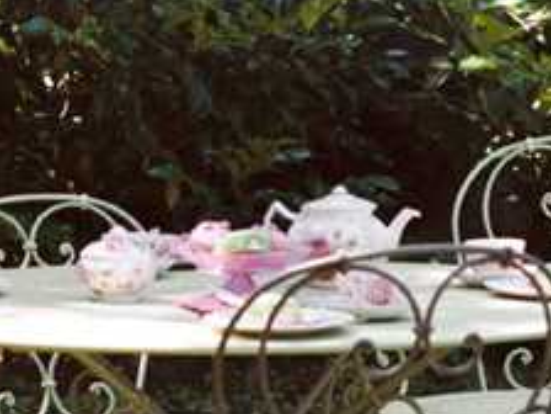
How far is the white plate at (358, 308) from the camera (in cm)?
380.5
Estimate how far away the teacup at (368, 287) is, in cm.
382.0
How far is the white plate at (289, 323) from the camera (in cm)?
354.1
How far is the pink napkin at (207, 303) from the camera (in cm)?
388.0
